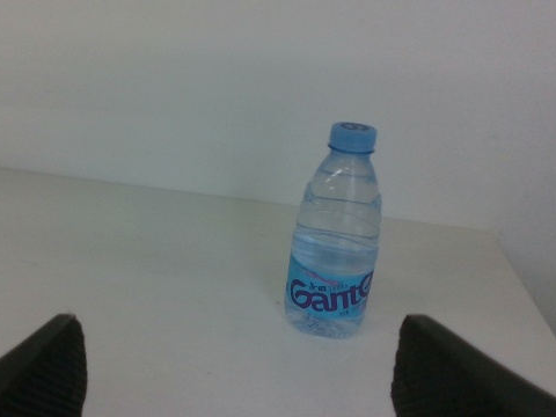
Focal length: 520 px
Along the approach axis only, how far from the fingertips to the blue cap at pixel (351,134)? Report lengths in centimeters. 24.5 centimeters
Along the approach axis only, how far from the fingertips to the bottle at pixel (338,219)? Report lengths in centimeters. 24.7 centimeters
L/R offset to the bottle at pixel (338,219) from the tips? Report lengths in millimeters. right 79 millimeters
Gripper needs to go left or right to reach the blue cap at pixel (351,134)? right
